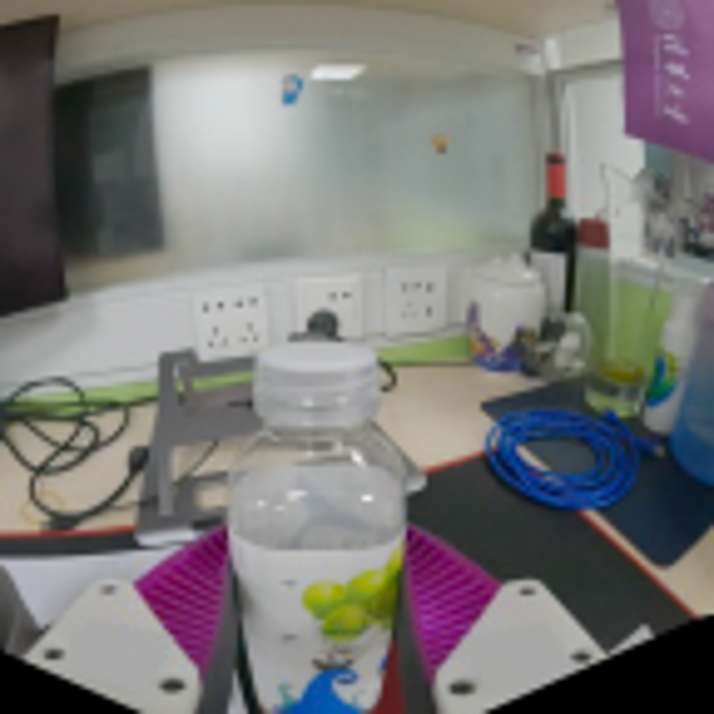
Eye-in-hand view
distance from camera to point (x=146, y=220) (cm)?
43.0
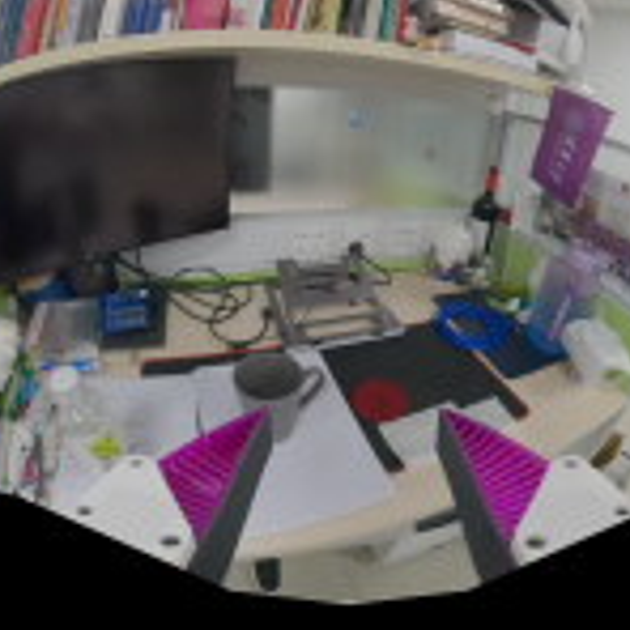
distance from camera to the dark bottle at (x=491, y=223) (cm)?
80.2
